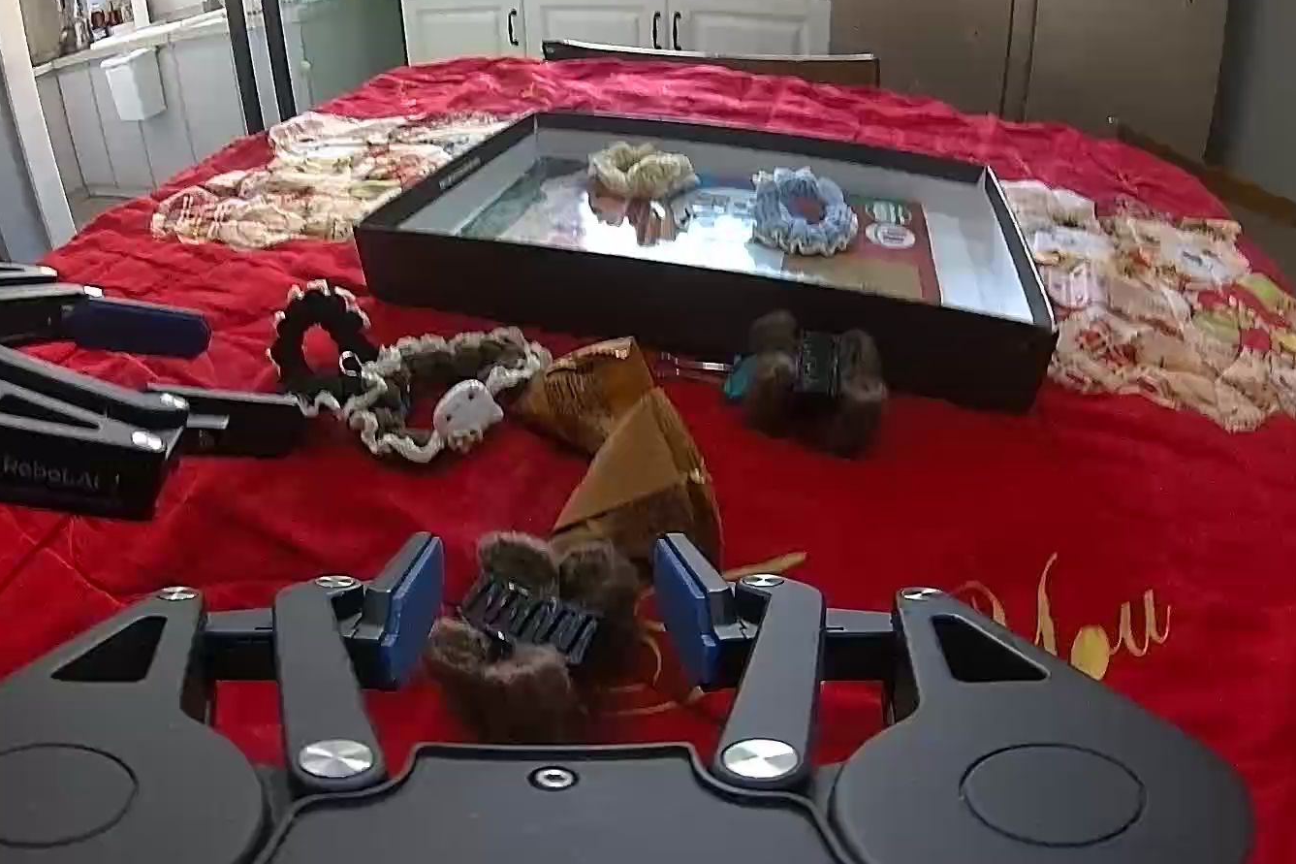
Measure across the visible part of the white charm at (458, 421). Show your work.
Physical size ≈ 2.3 cm
Endpoints: (441, 438), (489, 391)
Apparent size = √((489 − 441)² + (438 − 391)²) = 67 px
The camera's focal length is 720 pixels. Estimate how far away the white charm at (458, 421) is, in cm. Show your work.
Distance = focal length × physical size / apparent size = 720 × 2.3 / 67 = 24.7 cm
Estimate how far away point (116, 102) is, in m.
2.540
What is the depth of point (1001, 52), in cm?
116.0
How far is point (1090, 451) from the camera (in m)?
0.226
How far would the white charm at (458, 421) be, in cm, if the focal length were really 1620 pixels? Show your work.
Distance = focal length × physical size / apparent size = 1620 × 2.3 / 67 = 55.6 cm
